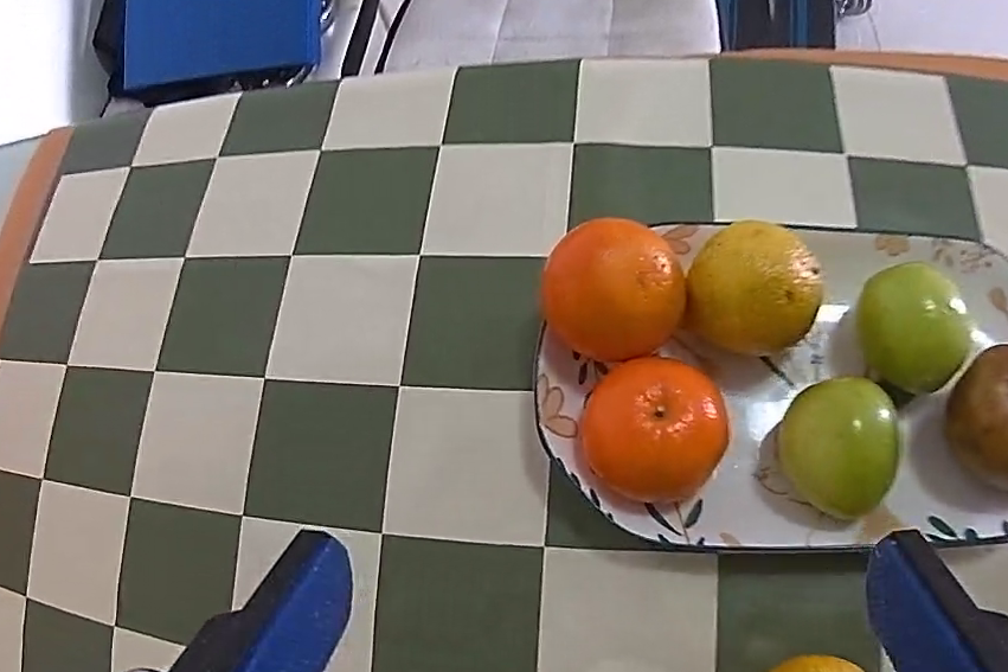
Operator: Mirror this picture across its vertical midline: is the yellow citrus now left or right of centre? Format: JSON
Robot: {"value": "left"}
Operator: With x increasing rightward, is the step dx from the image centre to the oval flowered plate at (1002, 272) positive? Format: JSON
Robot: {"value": "yes"}
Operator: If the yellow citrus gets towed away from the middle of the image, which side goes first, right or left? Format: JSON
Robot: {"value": "right"}
